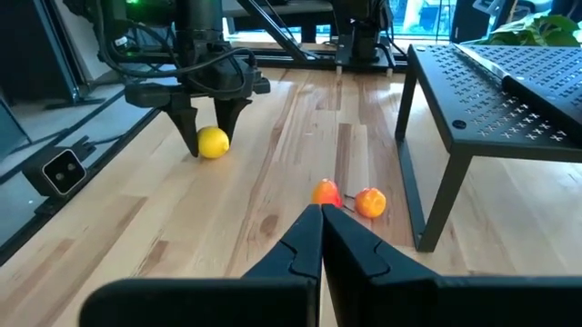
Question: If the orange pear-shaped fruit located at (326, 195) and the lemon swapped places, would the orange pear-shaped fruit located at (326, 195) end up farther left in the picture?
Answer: yes

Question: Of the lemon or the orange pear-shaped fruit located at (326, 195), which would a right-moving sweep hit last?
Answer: the orange pear-shaped fruit

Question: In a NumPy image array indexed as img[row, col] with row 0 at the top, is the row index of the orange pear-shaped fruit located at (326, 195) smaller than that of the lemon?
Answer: no

